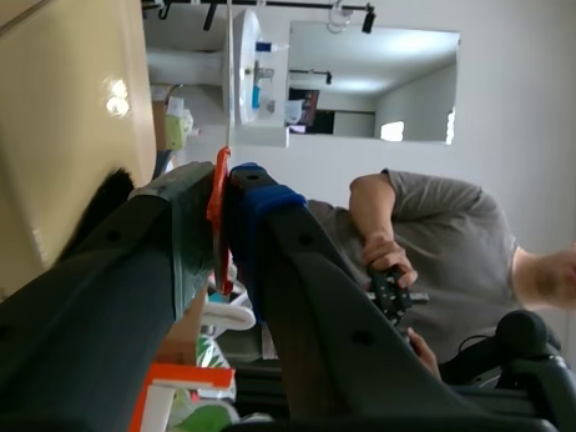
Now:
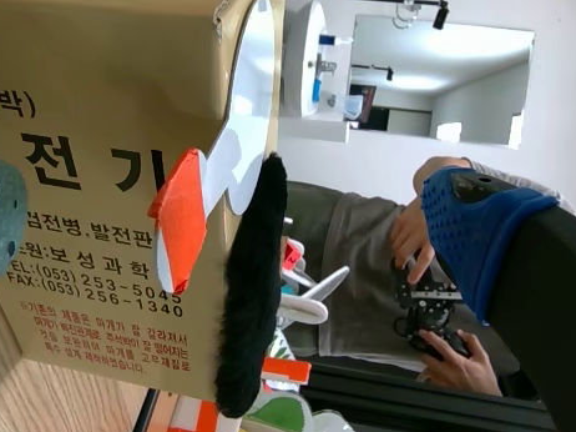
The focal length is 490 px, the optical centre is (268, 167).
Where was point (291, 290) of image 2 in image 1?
[221, 298]
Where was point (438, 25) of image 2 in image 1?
[366, 29]
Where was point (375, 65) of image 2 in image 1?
[314, 70]
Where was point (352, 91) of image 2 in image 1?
[292, 96]
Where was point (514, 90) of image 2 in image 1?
[448, 89]
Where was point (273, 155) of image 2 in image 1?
[121, 171]
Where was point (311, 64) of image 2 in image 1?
[248, 71]
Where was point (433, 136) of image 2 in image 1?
[377, 137]
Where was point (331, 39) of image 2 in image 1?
[267, 46]
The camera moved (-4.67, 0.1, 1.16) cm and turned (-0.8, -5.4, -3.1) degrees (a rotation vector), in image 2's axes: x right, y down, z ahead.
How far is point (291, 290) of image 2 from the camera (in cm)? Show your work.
Same point in image 1: (221, 298)
Lens distortion: small
With the camera's turn undone = (221, 298) rotated by (0.8, 5.4, 3.1) degrees = (261, 289)
Disparity in x = 261 - 291 = -30 px
Pixels from centre = 261 - 268 = -7 px
Depth = (focal length × move right - pixels from centre × move ahead) / disparity = (490 × (-4.67) - (-7) × 1.16) / (-30) = (-2288.3 - (-8.12)) / (-30) = -2280.18 / (-30) = 76.0 cm
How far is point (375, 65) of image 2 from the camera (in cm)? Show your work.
Same point in image 1: (314, 70)
Lens distortion: small
With the camera's turn undone = (314, 70) rotated by (0.8, 5.4, 3.1) degrees = (367, 65)
Disparity in x = 367 - 375 = -8 px, too small to triangulate
Depth ≈ 261.9 cm
